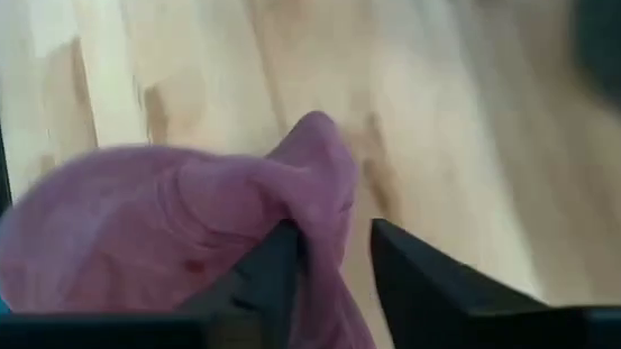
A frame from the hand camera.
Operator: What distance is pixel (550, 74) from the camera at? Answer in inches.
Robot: 5.8 in.
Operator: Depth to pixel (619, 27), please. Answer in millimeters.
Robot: 141 mm.
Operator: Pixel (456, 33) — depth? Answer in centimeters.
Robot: 16.1 cm.
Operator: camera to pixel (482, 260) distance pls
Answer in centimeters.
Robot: 15.6 cm.
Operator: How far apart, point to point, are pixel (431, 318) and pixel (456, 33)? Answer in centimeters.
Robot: 13.5 cm.
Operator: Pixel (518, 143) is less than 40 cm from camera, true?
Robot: Yes.
